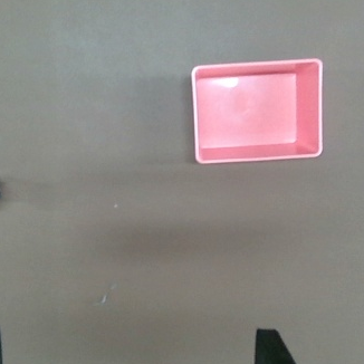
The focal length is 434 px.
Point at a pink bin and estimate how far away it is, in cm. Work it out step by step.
Pixel: (257, 111)
Edges: (193, 115), (322, 108)
Size in the image = √((322 - 193)² + (115 - 108)²) = 129 px
Physical size ≈ 15.5 cm
Distance from the camera = focal length · physical size / size in the image = 434 · 15.5 / 129 = 52.1 cm
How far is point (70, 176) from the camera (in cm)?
57.1
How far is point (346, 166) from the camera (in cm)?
56.6
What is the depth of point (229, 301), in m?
0.600
